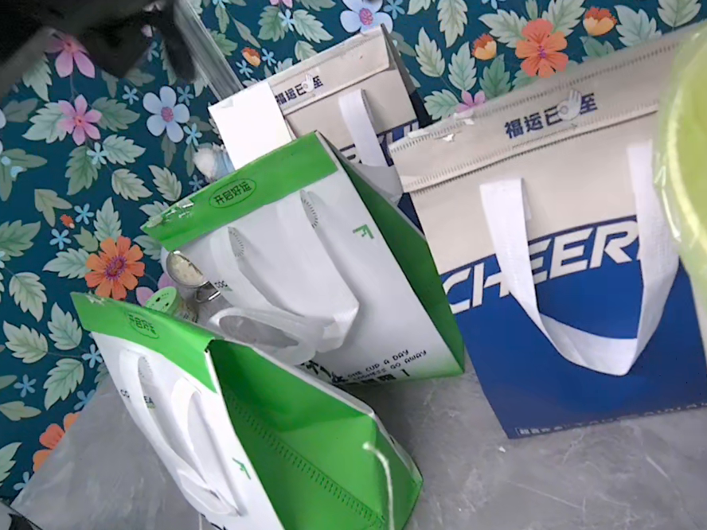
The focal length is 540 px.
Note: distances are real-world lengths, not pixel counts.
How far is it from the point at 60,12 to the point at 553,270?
0.29 metres

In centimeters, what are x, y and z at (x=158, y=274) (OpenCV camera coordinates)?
(-34.9, 1.7, 98.9)

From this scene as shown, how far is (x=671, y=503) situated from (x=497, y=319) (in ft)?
0.59

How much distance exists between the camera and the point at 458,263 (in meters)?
0.35

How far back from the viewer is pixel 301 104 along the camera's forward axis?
53.2 centimetres

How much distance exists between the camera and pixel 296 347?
0.39 metres

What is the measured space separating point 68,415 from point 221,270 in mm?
579

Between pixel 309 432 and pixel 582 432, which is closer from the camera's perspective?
pixel 309 432

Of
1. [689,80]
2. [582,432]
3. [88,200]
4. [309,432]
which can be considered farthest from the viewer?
[88,200]

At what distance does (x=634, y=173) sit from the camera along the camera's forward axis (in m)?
0.30

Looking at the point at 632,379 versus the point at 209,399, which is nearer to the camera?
the point at 209,399

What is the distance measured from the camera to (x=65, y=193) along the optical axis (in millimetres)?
873

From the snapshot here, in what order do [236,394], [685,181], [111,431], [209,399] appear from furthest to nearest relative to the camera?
[111,431], [236,394], [209,399], [685,181]

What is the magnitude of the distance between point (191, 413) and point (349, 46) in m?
0.33

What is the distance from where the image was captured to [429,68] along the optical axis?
829mm

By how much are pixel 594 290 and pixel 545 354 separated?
0.06 metres

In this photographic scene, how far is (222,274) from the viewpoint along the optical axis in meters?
0.47

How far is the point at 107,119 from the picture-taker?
0.92 metres

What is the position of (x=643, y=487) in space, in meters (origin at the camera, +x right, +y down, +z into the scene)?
(0.217, 0.155, 0.380)

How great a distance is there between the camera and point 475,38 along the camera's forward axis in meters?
0.76

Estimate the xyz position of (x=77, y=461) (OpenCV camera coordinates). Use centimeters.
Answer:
(-38.2, 25.8, 74.9)

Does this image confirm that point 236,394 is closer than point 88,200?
Yes

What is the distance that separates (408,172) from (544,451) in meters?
0.26
